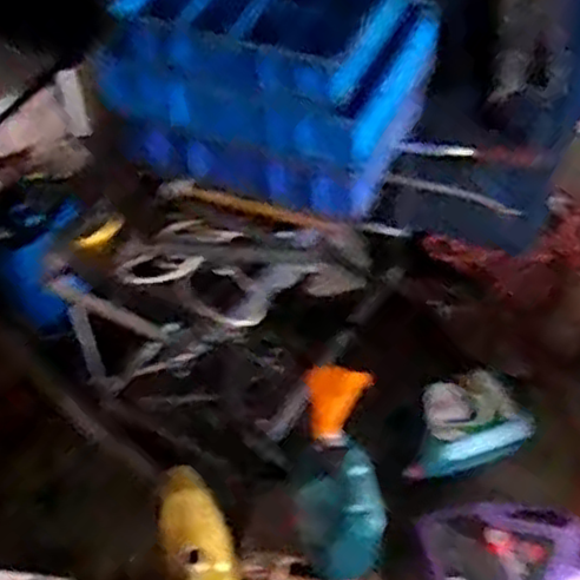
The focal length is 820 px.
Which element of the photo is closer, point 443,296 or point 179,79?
point 179,79

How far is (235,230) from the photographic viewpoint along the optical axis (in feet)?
4.191

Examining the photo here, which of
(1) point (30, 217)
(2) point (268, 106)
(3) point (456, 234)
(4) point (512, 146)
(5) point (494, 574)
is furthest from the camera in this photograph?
(3) point (456, 234)

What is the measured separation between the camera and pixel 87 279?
133.4cm

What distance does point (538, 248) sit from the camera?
6.885 ft

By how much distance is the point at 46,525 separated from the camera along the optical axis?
1604 millimetres

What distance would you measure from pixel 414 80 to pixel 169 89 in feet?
1.253

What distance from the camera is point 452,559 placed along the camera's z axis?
1.407 metres

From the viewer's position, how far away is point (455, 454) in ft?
5.017

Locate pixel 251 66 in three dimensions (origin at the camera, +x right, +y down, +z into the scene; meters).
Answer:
(-0.054, -0.312, 1.170)

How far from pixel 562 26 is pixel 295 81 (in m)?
0.558

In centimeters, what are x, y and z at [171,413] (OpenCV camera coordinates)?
(-24.0, 24.9, 164.0)

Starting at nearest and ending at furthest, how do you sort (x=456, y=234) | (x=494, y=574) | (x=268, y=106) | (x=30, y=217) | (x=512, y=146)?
(x=268, y=106) < (x=494, y=574) < (x=512, y=146) < (x=30, y=217) < (x=456, y=234)

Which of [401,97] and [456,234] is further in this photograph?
[456,234]

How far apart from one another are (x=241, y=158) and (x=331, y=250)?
1.855 ft

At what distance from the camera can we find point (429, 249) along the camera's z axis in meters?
1.890

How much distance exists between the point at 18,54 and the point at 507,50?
0.911 meters

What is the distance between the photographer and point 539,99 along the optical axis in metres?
1.476

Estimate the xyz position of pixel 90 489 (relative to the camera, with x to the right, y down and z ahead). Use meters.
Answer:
(-0.404, 0.404, 1.625)

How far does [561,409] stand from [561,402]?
0.050ft

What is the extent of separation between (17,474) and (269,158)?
2.897 feet

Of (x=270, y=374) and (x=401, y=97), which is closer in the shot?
(x=401, y=97)

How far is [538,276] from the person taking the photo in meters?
1.887
